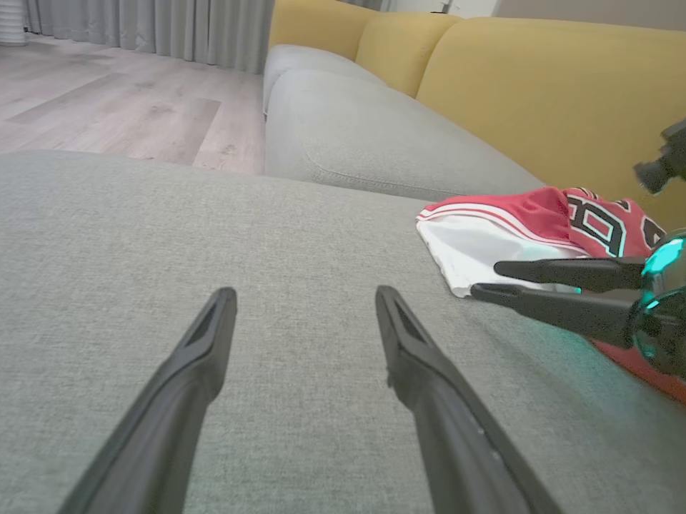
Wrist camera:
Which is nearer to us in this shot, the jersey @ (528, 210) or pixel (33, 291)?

Pixel (33, 291)

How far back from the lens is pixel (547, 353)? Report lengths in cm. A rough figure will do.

Approximately 22 centimeters

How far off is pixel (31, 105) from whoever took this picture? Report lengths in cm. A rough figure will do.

Approximately 133 centimeters

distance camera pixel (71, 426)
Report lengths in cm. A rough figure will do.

Approximately 12 centimeters

